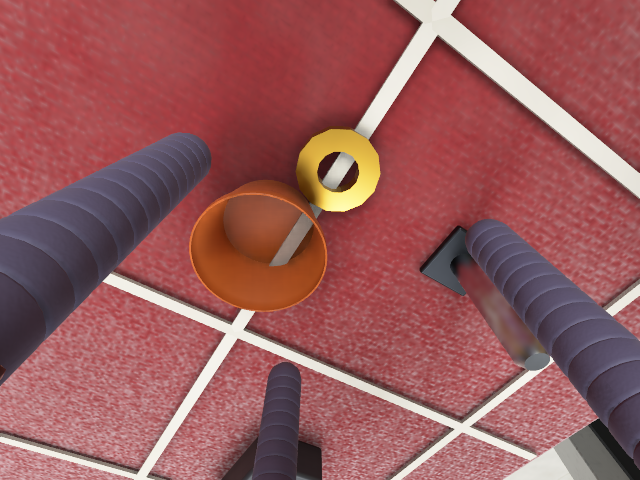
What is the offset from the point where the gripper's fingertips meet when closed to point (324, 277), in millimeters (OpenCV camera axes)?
(3, 18, 108)

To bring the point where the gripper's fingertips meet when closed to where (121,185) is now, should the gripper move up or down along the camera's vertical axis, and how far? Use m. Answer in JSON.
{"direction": "up", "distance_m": 0.021}

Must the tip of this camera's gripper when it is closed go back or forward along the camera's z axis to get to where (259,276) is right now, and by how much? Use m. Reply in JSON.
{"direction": "forward", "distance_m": 0.087}

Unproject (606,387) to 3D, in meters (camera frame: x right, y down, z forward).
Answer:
(0.058, 0.030, 0.066)

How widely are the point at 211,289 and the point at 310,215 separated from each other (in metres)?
0.077

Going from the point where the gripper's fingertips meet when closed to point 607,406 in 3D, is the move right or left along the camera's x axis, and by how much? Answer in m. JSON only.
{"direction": "right", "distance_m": 0.057}

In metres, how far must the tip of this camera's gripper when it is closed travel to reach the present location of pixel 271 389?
0.065

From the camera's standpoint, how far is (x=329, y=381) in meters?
0.301

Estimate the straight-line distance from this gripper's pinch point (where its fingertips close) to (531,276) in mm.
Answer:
76

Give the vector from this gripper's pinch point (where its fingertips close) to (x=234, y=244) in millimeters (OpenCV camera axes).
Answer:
(-62, -7, 91)

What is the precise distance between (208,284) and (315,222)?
3.03 inches

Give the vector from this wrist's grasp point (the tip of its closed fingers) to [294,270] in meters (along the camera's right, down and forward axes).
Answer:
(-0.018, 0.011, 0.086)

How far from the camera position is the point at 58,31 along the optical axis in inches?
6.84

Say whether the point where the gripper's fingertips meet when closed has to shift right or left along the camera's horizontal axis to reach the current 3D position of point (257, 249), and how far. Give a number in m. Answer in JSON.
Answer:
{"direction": "left", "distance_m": 0.046}

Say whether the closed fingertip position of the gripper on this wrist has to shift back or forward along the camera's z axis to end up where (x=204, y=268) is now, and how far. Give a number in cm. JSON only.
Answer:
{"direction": "forward", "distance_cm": 5.7}

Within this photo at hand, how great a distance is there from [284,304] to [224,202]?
0.075 m

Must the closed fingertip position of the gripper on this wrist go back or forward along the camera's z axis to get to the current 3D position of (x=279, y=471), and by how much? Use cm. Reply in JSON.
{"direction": "back", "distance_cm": 2.0}

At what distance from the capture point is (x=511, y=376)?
0.990 ft

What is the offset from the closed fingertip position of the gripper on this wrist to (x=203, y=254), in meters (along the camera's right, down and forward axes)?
(-0.072, -0.001, 0.057)

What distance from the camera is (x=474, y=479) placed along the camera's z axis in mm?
382
